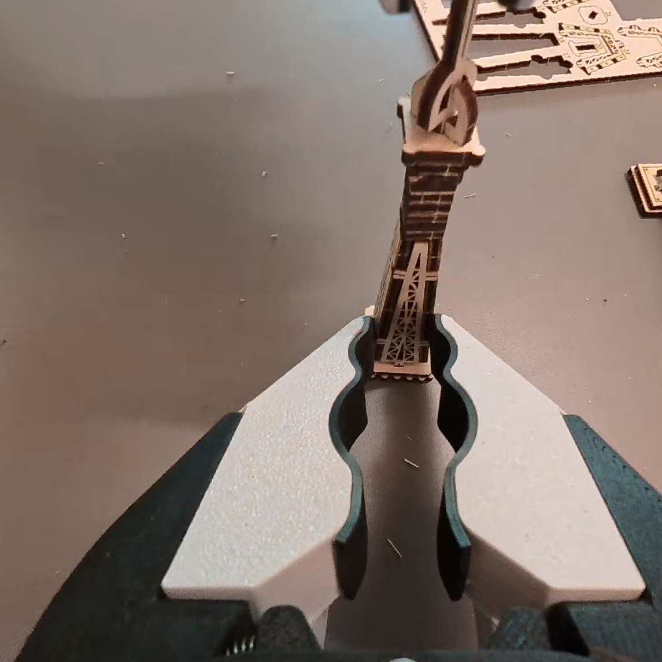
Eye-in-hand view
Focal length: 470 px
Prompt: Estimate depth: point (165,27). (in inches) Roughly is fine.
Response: 10 in

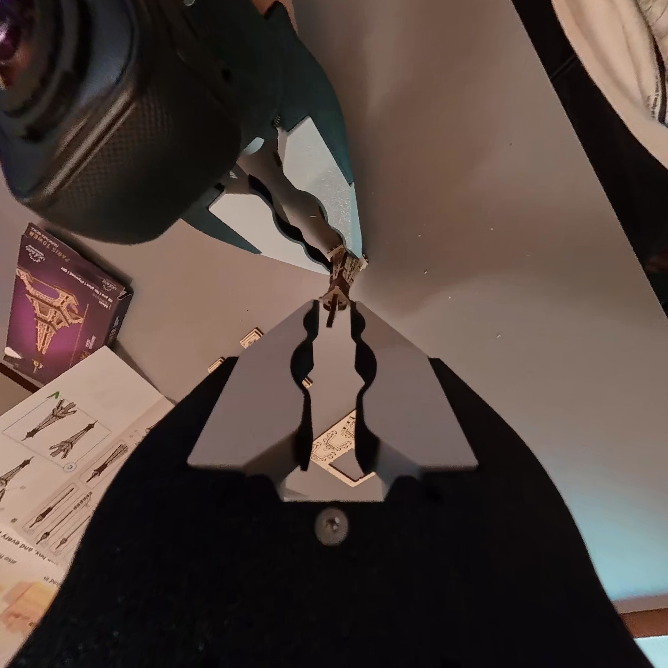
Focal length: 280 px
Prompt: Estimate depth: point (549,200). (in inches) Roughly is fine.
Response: 8 in

